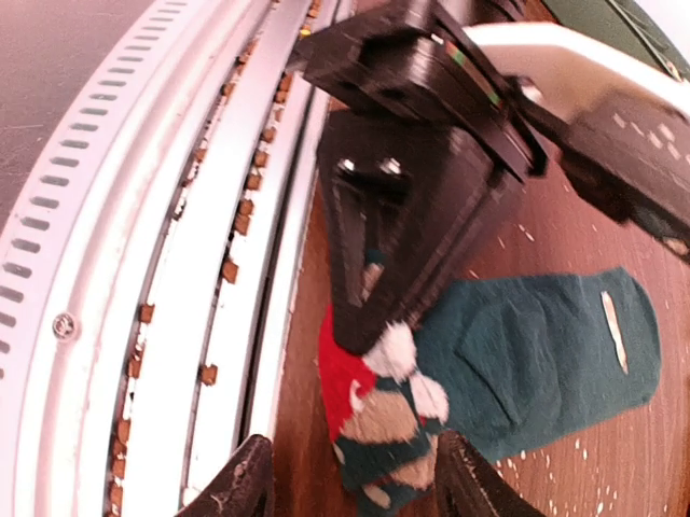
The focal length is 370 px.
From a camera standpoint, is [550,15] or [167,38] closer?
[167,38]

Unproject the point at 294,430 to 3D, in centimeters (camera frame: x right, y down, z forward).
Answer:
(-2.0, 6.5, 12.6)

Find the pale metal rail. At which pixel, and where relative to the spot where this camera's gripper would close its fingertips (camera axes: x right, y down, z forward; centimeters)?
[161,269], offset (-7.8, -4.9, 4.3)

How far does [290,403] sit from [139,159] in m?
0.13

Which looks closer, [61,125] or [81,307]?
[81,307]

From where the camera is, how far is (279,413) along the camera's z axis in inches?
4.99

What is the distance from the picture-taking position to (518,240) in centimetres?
19.0

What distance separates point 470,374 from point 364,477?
0.06 metres

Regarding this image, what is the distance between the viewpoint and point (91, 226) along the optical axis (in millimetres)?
129

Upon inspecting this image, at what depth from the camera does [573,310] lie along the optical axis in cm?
16.8

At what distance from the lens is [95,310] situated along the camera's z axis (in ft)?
0.39

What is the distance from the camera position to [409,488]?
10.0 centimetres

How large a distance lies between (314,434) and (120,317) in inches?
3.44

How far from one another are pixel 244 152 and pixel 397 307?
0.11 m

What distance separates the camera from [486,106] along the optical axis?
0.312 feet

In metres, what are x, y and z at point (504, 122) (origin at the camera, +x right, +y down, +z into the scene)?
(0.049, -0.042, 0.103)

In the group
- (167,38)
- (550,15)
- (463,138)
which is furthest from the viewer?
(550,15)

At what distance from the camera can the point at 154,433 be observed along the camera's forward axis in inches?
4.36
